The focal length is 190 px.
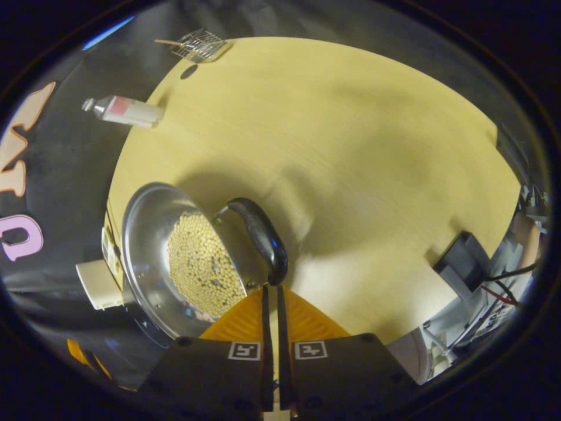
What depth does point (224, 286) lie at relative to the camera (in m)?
0.222

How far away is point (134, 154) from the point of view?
354 millimetres

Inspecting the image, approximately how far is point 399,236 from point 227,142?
0.774 feet

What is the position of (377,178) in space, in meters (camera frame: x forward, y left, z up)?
(0.157, -0.092, 0.034)

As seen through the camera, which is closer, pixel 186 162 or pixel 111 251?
pixel 186 162

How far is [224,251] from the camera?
0.220 m

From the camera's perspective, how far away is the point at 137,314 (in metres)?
0.319

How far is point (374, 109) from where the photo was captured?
15.3 centimetres

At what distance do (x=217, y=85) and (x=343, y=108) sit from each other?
0.223 m

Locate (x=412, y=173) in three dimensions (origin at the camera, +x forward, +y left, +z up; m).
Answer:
(0.143, -0.126, 0.040)

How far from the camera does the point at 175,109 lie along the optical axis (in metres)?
0.284

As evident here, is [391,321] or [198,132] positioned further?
[198,132]

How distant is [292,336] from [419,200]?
16.3cm

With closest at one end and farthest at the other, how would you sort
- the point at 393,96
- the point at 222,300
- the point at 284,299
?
the point at 284,299 → the point at 393,96 → the point at 222,300

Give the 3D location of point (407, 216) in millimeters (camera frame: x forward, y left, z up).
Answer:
(146, -119, -6)

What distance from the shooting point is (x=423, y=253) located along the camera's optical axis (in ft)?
0.453

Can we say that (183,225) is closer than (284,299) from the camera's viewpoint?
No

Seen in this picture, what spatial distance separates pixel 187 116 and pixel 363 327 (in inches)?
17.34

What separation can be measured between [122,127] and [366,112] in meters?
0.610

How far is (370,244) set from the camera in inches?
6.33

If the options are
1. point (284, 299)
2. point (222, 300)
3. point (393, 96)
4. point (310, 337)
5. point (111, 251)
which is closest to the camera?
point (310, 337)

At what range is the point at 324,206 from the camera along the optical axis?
17.9 centimetres

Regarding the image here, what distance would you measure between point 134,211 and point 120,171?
0.363 meters
